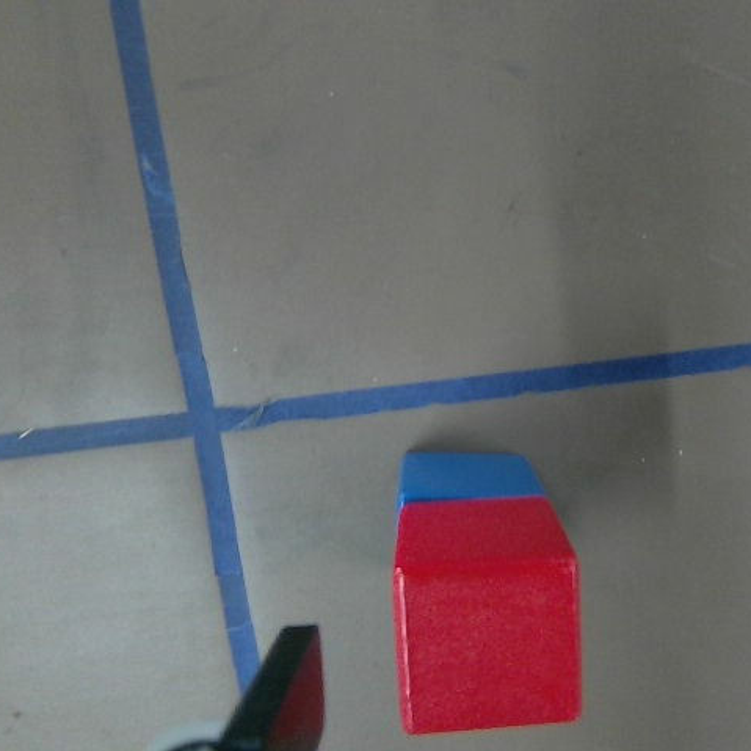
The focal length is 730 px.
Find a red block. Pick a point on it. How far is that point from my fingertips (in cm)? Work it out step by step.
Where the fingertips would meet: at (538, 638), depth ≈ 16.0 cm
Red block: at (486, 571), depth ≈ 19.4 cm
Forward = object depth − fingertip depth = 19.4 − 16.0 = 3.4 cm
Right of the fingertips ≈ -1.1 cm
Down from the fingertips ≈ -0.6 cm
Total distance = √(forward² + right² + down²) = √(3.4² + (-1.1)² + (-0.6)²) = 3.6 cm
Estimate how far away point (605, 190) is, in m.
0.268
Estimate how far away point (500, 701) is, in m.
0.197
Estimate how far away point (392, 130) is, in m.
0.259
